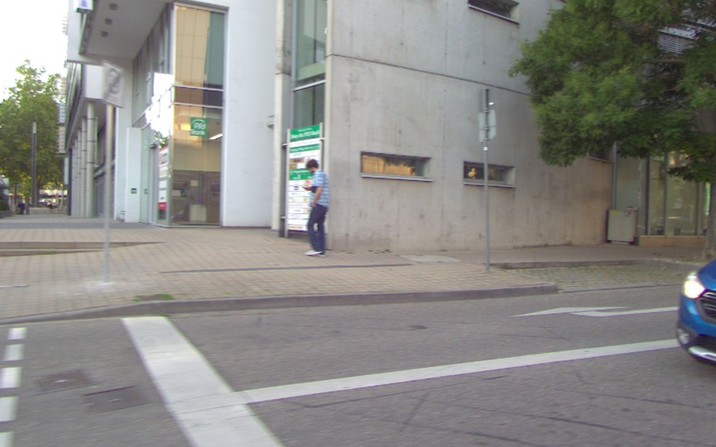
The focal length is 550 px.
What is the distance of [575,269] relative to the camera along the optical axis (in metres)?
13.0

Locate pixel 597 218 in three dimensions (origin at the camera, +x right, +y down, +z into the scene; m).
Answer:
(8.06, -0.18, 19.63)

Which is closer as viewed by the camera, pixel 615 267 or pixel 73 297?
pixel 73 297

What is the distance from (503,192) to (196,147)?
1235cm

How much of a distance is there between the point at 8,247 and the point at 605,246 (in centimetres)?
1649

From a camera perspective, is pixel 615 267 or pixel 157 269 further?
pixel 615 267

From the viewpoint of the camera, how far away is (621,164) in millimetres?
21590

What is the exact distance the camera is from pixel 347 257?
37.8ft

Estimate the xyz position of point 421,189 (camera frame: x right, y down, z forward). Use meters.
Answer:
(1.50, -0.79, 13.46)

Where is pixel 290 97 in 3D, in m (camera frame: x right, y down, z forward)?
(-1.72, -3.05, 13.65)

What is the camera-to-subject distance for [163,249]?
425 inches

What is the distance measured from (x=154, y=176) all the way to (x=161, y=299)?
36.7ft

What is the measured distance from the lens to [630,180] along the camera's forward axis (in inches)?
852

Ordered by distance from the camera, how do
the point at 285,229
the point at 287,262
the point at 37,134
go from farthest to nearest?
the point at 37,134 > the point at 285,229 > the point at 287,262

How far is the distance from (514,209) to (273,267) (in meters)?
8.34

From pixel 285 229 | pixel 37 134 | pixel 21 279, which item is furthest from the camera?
pixel 37 134

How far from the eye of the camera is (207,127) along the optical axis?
18.8m

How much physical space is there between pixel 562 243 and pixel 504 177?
3437 millimetres

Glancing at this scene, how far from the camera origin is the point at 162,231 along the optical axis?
14.1 m

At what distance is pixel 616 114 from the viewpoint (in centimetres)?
1179

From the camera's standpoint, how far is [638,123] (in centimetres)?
1320

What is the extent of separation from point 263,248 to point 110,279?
12.1 ft
